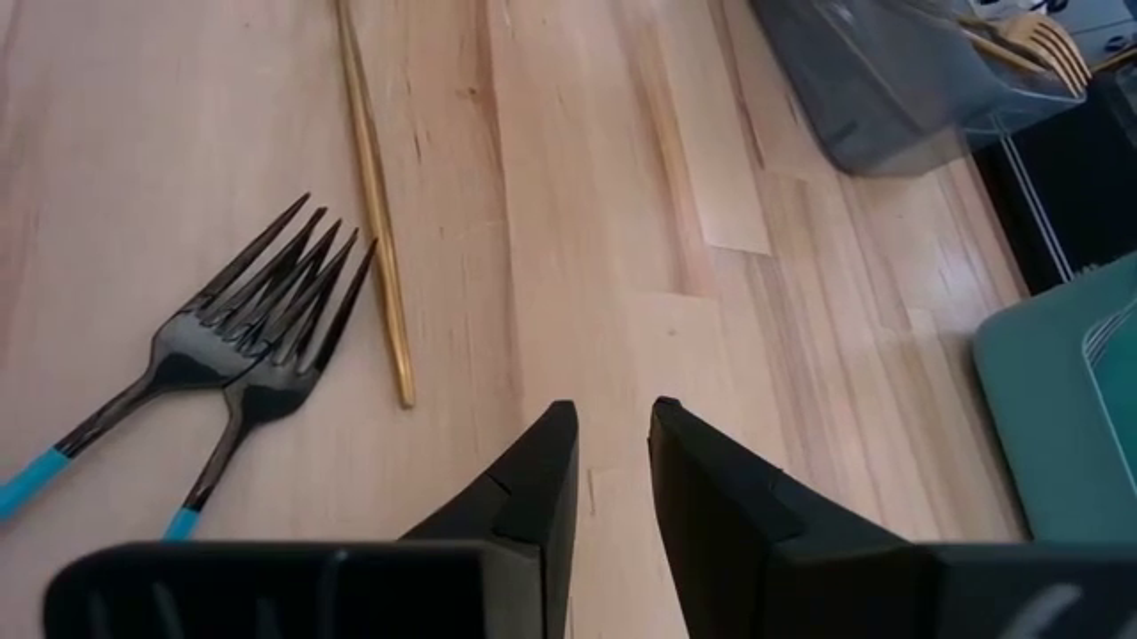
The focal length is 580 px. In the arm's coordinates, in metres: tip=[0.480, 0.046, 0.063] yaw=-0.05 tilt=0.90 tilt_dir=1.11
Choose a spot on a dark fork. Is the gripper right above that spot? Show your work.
Dark fork: pixel (267, 396)
Going straight down, the gripper lands at: (490, 482)
Error right in the image ≈ -0.063 m
Error up in the image ≈ 0.015 m
Image right, in the arm's axes = (cos(yaw), sin(yaw)) = (cos(-0.05), sin(-0.05)) = (0.999, -0.050)
Image up, in the arm's axes = (-sin(yaw), cos(yaw)) = (0.050, 0.999)
Move = error right · image right + error up · image up = -0.063 · (0.999, -0.050) + 0.015 · (0.050, 0.999) = (-0.062, 0.018) m
Goal = tip + move = (0.480, 0.046) + (-0.062, 0.018) = (0.418, 0.064) m
Length of the move = √((-0.062)² + 0.018²) = 0.065 m
Lined up (within 0.02 m)? 0.065 ≥ 0.02, so no
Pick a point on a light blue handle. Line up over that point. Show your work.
Light blue handle: pixel (32, 478)
Going straight down, the gripper lands at: (490, 482)
Error right in the image ≈ -0.102 m
Error up in the image ≈ -0.010 m
Image right, in the arm's axes = (cos(yaw), sin(yaw)) = (cos(-0.05), sin(-0.05)) = (0.999, -0.050)
Image up, in the arm's axes = (-sin(yaw), cos(yaw)) = (0.050, 0.999)
Move = error right · image right + error up · image up = -0.102 · (0.999, -0.050) + (-0.010) · (0.050, 0.999) = (-0.102, -0.005) m
Goal = tip + move = (0.480, 0.046) + (-0.102, -0.005) = (0.378, 0.041) m
Length of the move = √((-0.102)² + (-0.005)²) = 0.102 m
Already lined up (within 0.02 m)? 0.102 ≥ 0.02, so no
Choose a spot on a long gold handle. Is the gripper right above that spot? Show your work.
Long gold handle: pixel (349, 47)
Going straight down, the gripper lands at: (490, 482)
Error right in the image ≈ -0.064 m
Error up in the image ≈ 0.140 m
Image right, in the arm's axes = (cos(yaw), sin(yaw)) = (cos(-0.05), sin(-0.05)) = (0.999, -0.050)
Image up, in the arm's axes = (-sin(yaw), cos(yaw)) = (0.050, 0.999)
Move = error right · image right + error up · image up = -0.064 · (0.999, -0.050) + 0.140 · (0.050, 0.999) = (-0.057, 0.143) m
Goal = tip + move = (0.480, 0.046) + (-0.057, 0.143) = (0.423, 0.189) m
Length of the move = √((-0.057)² + 0.143²) = 0.154 m
Lined up (within 0.02 m)? 0.154 ≥ 0.02, so no
